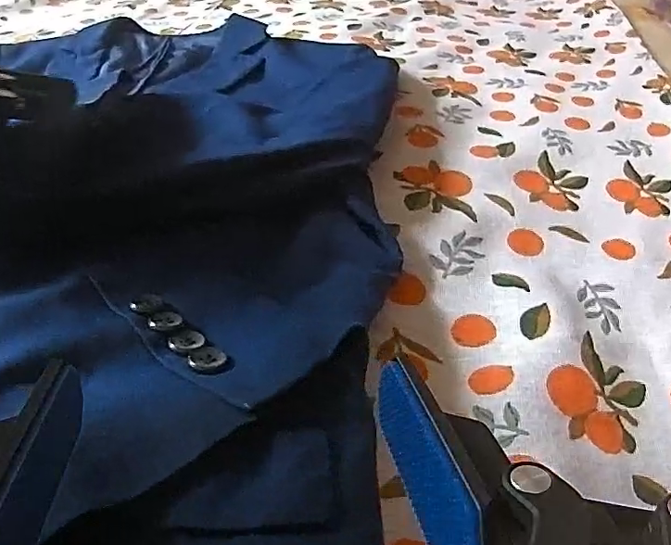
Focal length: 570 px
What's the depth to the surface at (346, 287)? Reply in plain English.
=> 24 centimeters or so.
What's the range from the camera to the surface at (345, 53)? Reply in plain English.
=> The depth is 45 centimeters.
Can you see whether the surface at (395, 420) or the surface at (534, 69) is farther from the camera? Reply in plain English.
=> Looks like the surface at (534, 69).
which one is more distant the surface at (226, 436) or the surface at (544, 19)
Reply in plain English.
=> Farther: the surface at (544, 19)
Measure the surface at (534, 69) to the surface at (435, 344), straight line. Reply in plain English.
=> Just about 36 centimeters.
